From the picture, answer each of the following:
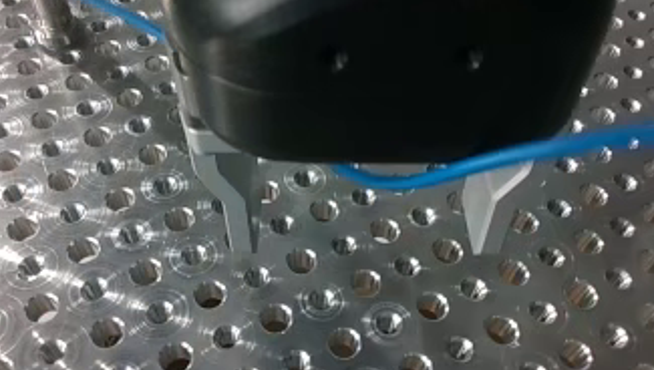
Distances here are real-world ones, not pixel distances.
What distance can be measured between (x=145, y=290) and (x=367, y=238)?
6.7 centimetres

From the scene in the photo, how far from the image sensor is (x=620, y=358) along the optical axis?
0.552 feet

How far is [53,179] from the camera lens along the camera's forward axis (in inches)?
7.68

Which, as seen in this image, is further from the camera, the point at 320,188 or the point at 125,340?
the point at 320,188

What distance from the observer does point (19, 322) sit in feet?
0.534

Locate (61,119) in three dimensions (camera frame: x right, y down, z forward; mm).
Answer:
(-91, -22, 209)

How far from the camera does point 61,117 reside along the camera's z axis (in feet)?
0.688

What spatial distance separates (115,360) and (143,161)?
0.227 ft

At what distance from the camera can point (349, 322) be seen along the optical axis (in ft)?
0.555

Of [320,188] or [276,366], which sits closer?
[276,366]

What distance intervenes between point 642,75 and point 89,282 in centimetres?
21.6

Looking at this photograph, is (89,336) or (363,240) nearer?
(89,336)

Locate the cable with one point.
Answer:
[612, 137]

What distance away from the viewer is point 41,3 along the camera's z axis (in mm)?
219

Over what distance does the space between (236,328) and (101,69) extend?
11.7cm

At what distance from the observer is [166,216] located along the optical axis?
18.8 centimetres

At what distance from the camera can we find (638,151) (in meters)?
0.218

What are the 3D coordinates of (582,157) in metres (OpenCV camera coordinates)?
(0.089, -0.009, 0.214)
